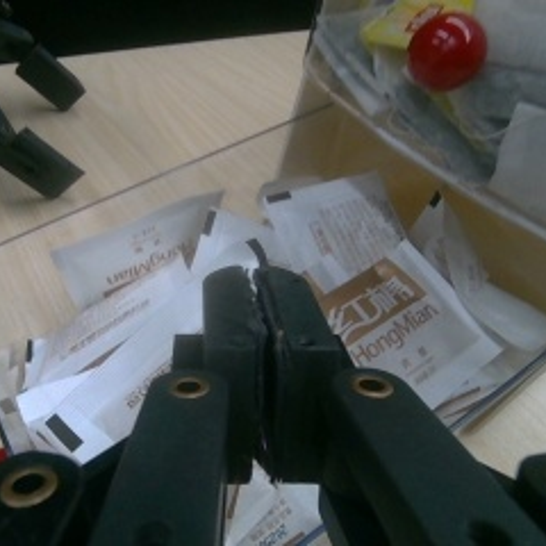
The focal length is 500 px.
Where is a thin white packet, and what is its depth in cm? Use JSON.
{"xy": [112, 258], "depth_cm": 18.4}
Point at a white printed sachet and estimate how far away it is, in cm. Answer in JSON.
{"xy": [401, 321], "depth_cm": 16.1}
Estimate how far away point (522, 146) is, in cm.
11.9
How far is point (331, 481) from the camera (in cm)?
7.5
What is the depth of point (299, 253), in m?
0.184
